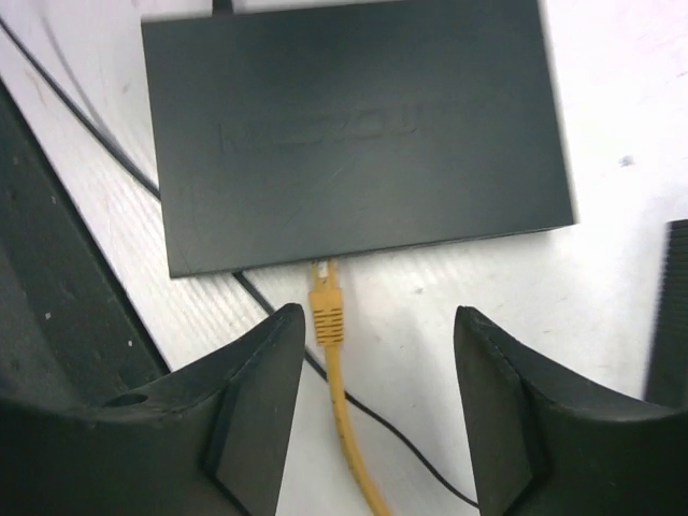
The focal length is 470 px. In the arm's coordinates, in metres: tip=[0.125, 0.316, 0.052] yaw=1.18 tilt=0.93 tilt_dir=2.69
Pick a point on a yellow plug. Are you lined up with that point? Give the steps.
Yellow plug: pixel (326, 300)
Going straight down, the gripper lands at: (371, 305)
Offset right in the image ≈ -0.019 m
Offset up in the image ≈ 0.003 m
Image right, in the arm's axes = (cos(yaw), sin(yaw)) = (cos(1.18), sin(1.18)) = (0.381, 0.925)
Image up, in the arm's axes = (-sin(yaw), cos(yaw)) = (-0.925, 0.381)
Move = offset right × image right + offset up × image up = -0.019 × (0.381, 0.925) + 0.003 × (-0.925, 0.381) = (-0.010, -0.016) m
Target = tip + move = (0.125, 0.316) + (-0.010, -0.016) = (0.115, 0.300) m
Distance to move = √((-0.010)² + (-0.016)²) = 0.019 m
Lined up (within 0.02 m)? 0.019 < 0.02, so yes
